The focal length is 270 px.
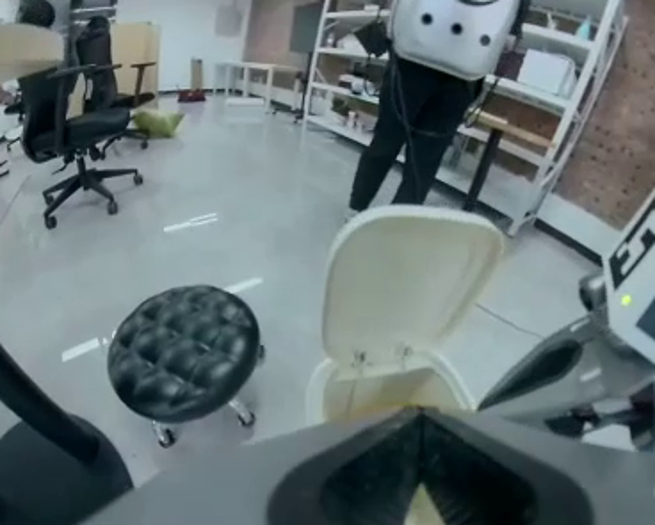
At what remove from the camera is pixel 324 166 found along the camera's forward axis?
86.25 inches

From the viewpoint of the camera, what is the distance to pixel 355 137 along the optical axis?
262.4 cm

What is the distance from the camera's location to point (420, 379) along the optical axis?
1.158ft

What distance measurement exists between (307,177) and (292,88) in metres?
3.298

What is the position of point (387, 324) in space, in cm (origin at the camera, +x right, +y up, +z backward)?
(6.6, -7.2, -29.7)

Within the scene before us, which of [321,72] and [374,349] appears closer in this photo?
[374,349]

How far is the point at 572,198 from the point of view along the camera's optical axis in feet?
5.046

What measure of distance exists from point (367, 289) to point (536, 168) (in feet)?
7.814

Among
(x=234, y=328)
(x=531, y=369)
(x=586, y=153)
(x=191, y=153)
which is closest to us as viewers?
(x=531, y=369)

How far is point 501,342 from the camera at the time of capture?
870 millimetres

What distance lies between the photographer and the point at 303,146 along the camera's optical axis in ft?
8.471

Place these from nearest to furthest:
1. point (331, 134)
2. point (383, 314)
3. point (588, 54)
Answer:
point (383, 314), point (588, 54), point (331, 134)

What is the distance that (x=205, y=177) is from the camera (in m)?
1.798

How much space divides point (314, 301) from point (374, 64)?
2949 millimetres

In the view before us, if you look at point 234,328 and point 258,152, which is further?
point 258,152

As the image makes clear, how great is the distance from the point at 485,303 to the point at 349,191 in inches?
46.25

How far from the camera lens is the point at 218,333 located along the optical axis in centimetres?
56.2

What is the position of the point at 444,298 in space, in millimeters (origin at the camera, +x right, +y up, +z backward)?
(128, -40, -277)

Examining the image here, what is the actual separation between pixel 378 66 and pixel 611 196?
2.715 metres

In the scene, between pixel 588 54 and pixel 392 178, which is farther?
pixel 392 178

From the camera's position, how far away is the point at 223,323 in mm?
583

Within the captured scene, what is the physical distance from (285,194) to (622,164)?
2452 mm

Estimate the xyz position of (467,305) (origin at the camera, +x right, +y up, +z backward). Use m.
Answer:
(0.160, -0.050, -0.279)
